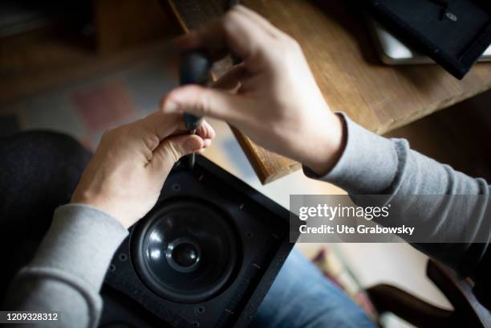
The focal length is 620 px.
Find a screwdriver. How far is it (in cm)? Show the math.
Position in the image: (193, 76)
Opposite edges: (190, 168), (195, 51)
Apparent size = √((195 - 190)² + (168 - 51)²) = 117 px
Actual size ≈ 14.1 cm
Depth = focal length · actual size / apparent size = 620 · 14.1 / 117 = 74.7 cm
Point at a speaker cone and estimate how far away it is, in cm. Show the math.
Position in the image: (184, 251)
Opposite edges: (131, 257), (237, 245)
Apparent size = √((237 - 131)² + (257 - 245)²) = 107 px
Actual size ≈ 16.0 cm
Depth = focal length · actual size / apparent size = 620 · 16.0 / 107 = 92.7 cm
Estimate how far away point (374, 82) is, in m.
1.011
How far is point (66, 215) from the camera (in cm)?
84.2
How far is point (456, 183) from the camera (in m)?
0.932
